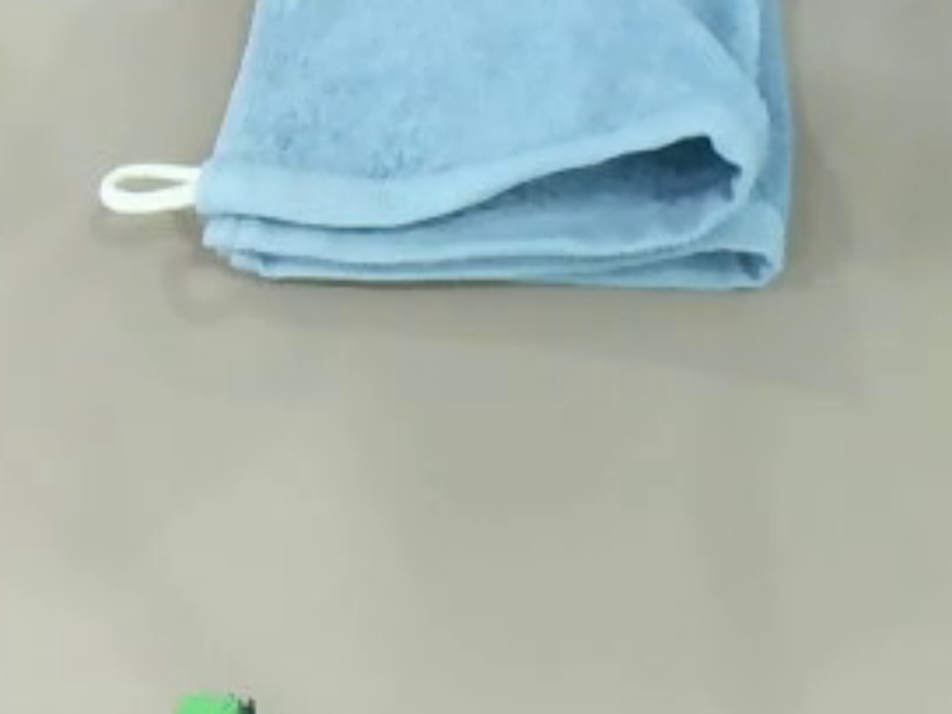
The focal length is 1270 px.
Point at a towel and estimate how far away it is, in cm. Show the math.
Pixel: (498, 85)
Edge pixels: (249, 45), (781, 57)
Size in the image = sqrt((781 - 249)^2 + (57 - 45)^2) = 532 px
Actual size ≈ 17.1 cm
Distance = focal length * actual size / size in the image = 1270 * 17.1 / 532 = 40.8 cm
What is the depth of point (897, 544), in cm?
34.7
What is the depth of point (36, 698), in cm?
32.1
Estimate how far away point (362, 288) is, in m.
0.373
